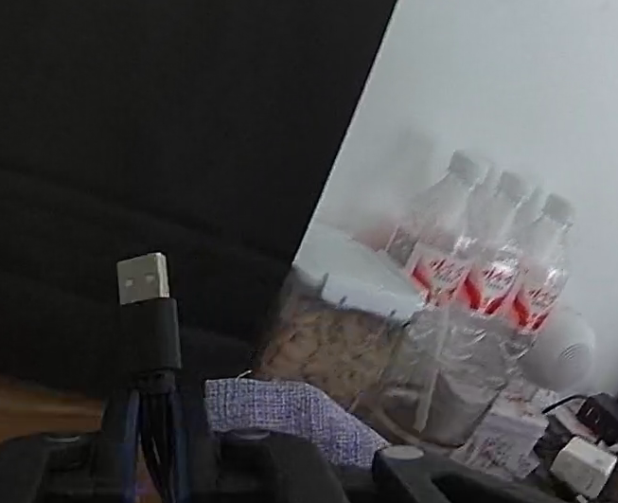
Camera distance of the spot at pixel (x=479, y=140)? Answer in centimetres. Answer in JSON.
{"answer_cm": 60.9}
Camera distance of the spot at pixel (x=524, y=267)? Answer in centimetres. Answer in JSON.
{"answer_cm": 62.9}
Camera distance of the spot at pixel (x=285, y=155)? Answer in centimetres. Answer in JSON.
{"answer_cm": 42.6}
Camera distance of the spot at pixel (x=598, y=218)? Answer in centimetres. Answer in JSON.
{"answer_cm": 69.5}
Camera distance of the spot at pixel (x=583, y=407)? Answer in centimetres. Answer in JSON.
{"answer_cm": 75.7}
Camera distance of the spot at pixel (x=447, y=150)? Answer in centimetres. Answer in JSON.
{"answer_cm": 60.2}
